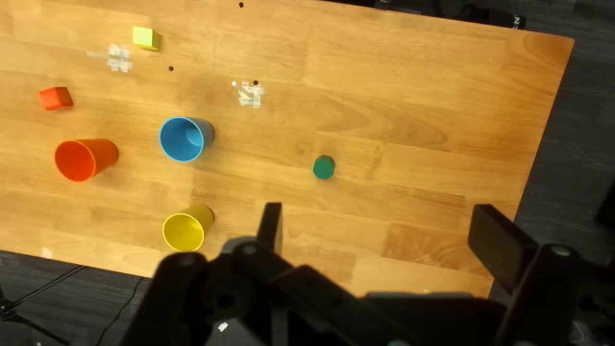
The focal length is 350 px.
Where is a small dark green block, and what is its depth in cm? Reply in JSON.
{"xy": [324, 167], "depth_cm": 63.7}
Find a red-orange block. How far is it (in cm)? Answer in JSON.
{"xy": [55, 98], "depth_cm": 65.0}
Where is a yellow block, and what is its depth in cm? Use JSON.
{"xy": [145, 38], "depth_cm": 61.1}
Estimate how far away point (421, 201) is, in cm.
67.7
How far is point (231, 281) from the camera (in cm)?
11.2
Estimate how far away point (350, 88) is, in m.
0.634
